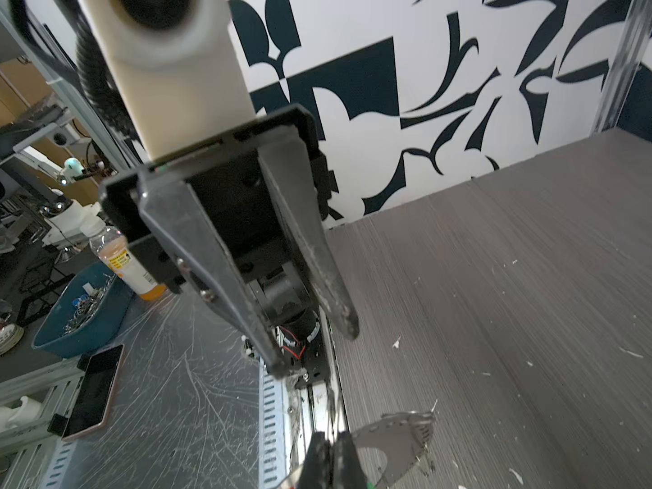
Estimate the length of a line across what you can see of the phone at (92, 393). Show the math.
Real span ≈ 16.1 cm
Edges: (83, 435), (102, 350)
Span in pixels = √((102 − 83)² + (435 − 350)²) = 87 px
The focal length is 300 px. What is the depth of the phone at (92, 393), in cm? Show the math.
Distance from the camera = focal length × real span ÷ span in pixels = 300 × 16.1 ÷ 87 = 55.5 cm
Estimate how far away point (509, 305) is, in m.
0.467
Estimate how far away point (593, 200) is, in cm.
55.7
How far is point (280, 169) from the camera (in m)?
0.126
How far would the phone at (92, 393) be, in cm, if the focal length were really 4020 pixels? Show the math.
Distance from the camera = focal length × real span ÷ span in pixels = 4020 × 16.1 ÷ 87 = 743.9 cm
